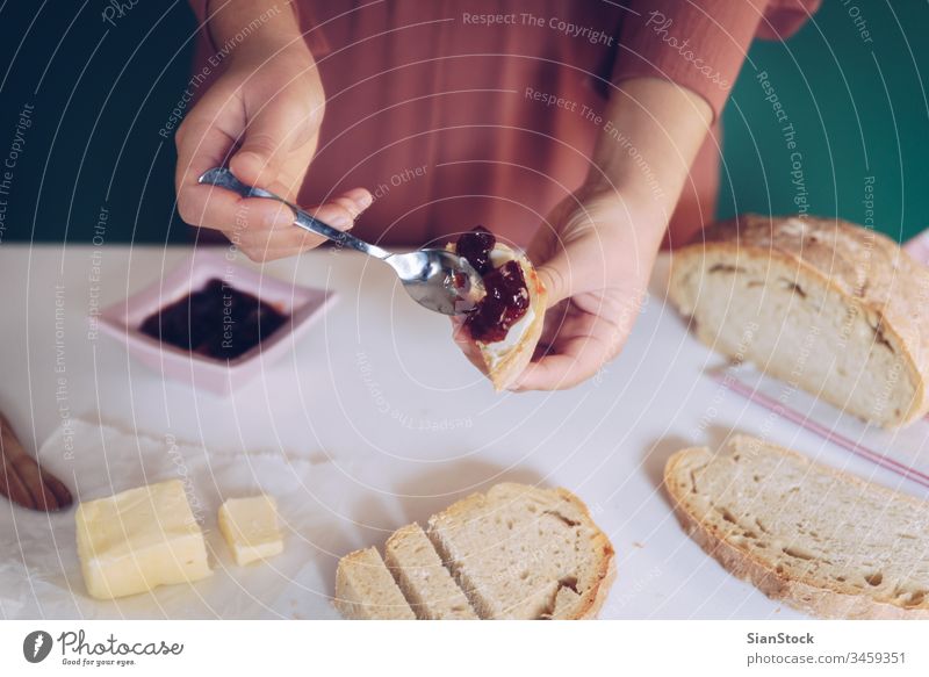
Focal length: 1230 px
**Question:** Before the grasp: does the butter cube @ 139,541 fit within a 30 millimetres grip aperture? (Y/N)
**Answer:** N

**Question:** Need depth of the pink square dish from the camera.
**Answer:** 711 millimetres

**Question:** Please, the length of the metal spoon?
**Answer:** 155 millimetres

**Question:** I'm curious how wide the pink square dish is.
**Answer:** 81 millimetres

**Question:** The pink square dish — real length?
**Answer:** 129 millimetres

